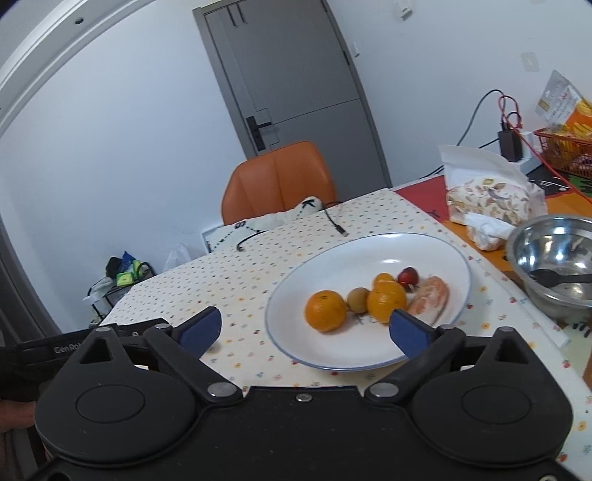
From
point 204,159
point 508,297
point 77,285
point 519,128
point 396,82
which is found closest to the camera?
point 508,297

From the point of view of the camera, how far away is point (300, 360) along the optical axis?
20.1 centimetres

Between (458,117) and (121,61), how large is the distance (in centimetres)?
214.1

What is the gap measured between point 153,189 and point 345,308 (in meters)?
1.881

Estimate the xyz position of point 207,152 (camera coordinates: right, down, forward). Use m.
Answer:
(-0.648, -0.607, 1.693)

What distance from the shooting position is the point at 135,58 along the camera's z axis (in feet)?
4.424

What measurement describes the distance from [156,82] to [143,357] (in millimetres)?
2031

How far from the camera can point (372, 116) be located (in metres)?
1.708

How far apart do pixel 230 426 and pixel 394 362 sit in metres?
0.153

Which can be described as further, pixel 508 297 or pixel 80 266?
pixel 80 266

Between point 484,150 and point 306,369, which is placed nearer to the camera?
point 306,369

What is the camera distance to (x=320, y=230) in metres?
0.541

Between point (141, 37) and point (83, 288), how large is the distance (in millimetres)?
2126

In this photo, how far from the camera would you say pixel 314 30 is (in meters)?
1.460

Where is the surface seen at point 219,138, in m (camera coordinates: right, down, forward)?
(-0.559, -0.697, 1.672)

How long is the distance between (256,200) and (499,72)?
3.274ft

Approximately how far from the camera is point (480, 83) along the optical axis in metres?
0.652

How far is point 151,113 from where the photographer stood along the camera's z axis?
1.530m

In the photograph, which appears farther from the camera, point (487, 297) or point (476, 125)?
point (476, 125)

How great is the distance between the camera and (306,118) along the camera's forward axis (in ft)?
5.518

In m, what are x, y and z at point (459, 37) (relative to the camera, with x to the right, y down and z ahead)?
(0.516, -0.686, 0.611)

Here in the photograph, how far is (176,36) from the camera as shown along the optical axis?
134.6cm

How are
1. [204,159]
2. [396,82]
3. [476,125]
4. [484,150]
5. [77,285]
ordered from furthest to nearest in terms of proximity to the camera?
[77,285] > [204,159] > [396,82] > [476,125] > [484,150]
